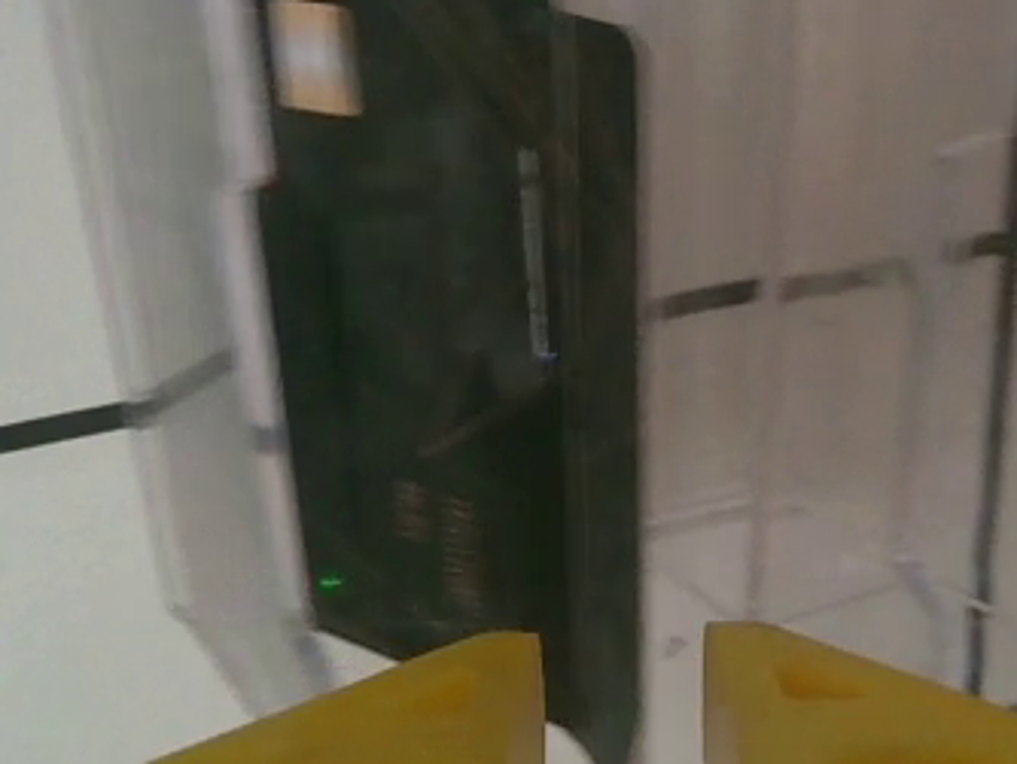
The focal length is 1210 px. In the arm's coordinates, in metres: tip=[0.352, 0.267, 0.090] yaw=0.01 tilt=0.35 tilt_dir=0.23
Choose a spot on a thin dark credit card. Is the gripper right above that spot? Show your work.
Thin dark credit card: at (430, 357)
Spot straight below the gripper: (519, 489)
Error right in the image ≈ -0.007 m
Error up in the image ≈ 0.012 m
Image right, in the arm's axes = (cos(yaw), sin(yaw)) = (cos(0.01), sin(0.01)) = (1.000, 0.010)
Image up, in the arm's axes = (-sin(yaw), cos(yaw)) = (-0.010, 1.000)
Move = error right × image right + error up × image up = -0.007 × (1.000, 0.010) + 0.012 × (-0.010, 1.000) = (-0.007, 0.012) m
Target = tip + move = (0.352, 0.267) + (-0.007, 0.012) = (0.345, 0.279) m
Distance to move = √((-0.007)² + 0.012²) = 0.014 m
Lined up (within 0.02 m)? 0.014 < 0.02, so yes
